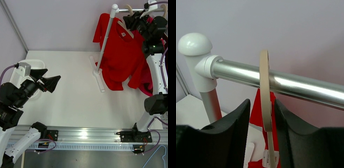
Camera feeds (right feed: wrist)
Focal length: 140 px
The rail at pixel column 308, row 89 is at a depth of 110 mm.
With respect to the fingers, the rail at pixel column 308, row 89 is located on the right.
